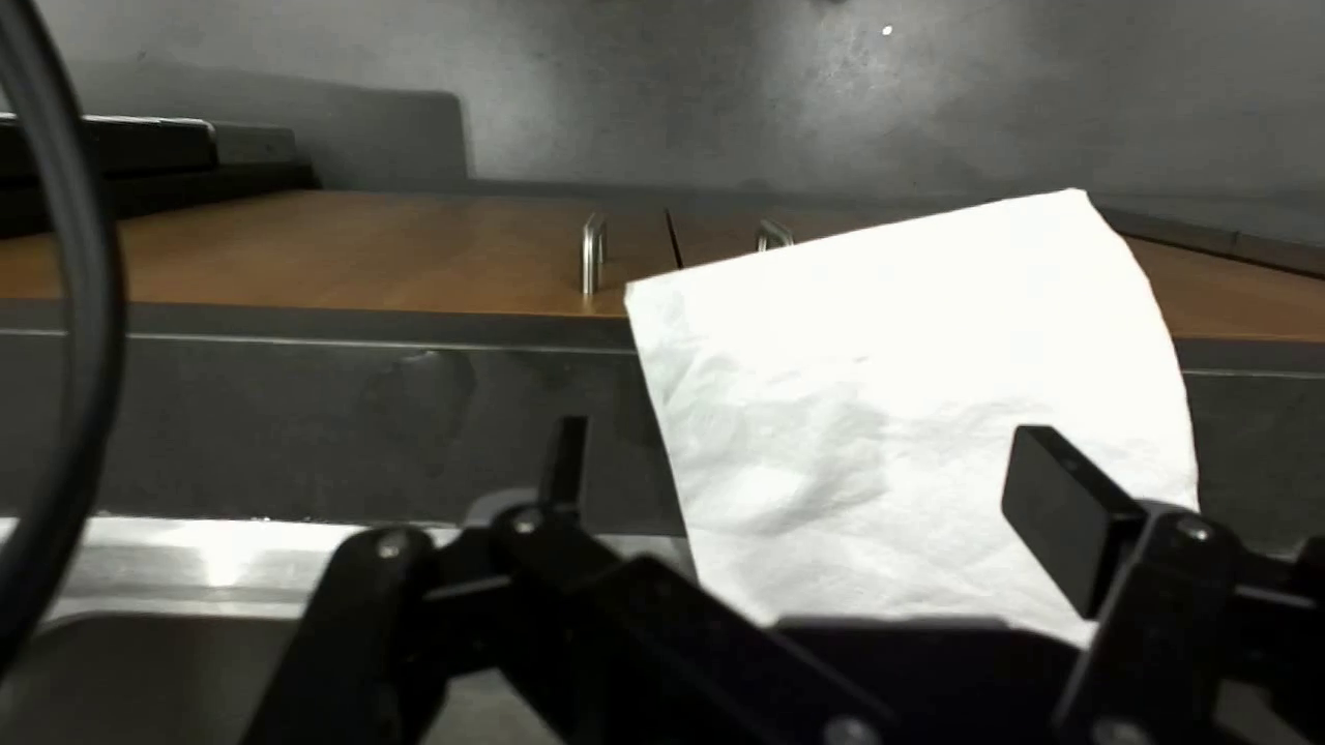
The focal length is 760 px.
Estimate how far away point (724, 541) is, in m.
0.224
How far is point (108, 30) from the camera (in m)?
0.955
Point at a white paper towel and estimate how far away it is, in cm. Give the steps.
Location: (857, 353)
Endpoints: (680, 500), (1184, 390)
Apparent span = sqrt((1184 - 680)^2 + (500 - 390)^2) = 516 px
Real span: about 14.9 cm
Distance from the camera = focal length * real span / apparent span = 760 * 14.9 / 516 = 21.9 cm
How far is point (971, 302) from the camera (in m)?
0.223
